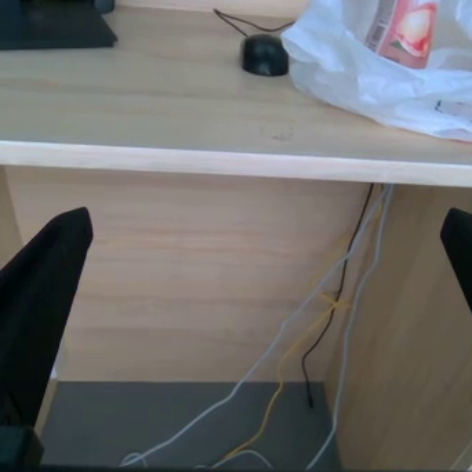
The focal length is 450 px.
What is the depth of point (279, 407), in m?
1.20
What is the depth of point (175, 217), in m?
0.92
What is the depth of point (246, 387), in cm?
123.3
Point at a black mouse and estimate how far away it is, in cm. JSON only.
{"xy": [262, 53], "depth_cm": 48.0}
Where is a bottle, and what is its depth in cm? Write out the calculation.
Position in the image: (400, 32)
Endpoints: (376, 13), (433, 27)
Span in the image = √((433 − 376)² + (27 − 13)²) = 59 px
True span ≈ 5.5 cm
Distance from the camera = focal length × true span ÷ span in the image = 450 × 5.5 ÷ 59 = 41.9 cm
